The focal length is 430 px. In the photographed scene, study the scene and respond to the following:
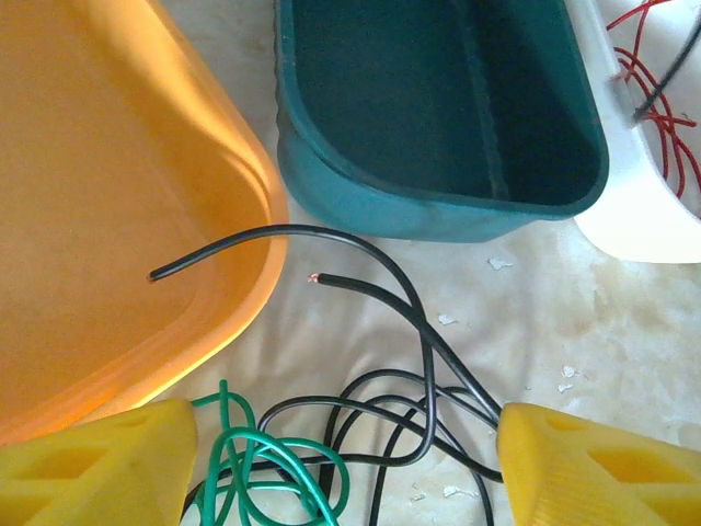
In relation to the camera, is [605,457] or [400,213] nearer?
[605,457]

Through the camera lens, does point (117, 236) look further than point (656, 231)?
No

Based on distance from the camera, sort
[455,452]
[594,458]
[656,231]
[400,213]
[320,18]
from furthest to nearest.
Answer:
[320,18], [656,231], [455,452], [400,213], [594,458]

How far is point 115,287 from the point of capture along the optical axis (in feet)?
0.568

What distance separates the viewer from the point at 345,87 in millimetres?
248

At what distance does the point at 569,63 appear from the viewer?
23.0 centimetres

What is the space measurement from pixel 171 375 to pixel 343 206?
0.096 metres

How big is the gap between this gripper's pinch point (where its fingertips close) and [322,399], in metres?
0.094

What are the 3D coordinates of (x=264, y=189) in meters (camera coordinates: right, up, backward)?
(-0.026, 0.026, -0.143)

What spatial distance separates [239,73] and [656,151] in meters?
0.320

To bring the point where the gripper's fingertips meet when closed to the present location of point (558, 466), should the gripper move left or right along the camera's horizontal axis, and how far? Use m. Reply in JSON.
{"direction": "right", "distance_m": 0.034}

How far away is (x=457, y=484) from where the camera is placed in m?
0.199

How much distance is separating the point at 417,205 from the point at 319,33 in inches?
6.00

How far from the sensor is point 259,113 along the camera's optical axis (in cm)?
22.7

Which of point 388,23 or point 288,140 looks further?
point 388,23

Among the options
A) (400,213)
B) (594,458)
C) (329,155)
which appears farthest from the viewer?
(400,213)

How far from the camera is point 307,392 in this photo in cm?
18.9

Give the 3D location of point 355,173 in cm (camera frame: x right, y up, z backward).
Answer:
(0.4, 3.3, -15.5)

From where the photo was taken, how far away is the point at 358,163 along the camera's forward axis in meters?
0.234

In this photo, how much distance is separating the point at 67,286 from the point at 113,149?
64 mm

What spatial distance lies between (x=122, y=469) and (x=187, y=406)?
0.98 inches

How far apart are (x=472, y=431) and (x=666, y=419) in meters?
0.138

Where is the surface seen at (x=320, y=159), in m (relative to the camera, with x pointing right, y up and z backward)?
(-0.008, 0.039, -0.157)

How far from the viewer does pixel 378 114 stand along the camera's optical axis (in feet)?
0.822

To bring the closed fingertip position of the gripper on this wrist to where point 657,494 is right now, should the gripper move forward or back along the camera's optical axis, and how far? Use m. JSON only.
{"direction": "back", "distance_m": 0.035}

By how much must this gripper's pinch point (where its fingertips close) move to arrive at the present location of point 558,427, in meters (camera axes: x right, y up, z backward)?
(0.038, 0.005, 0.016)

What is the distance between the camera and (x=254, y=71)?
0.771ft
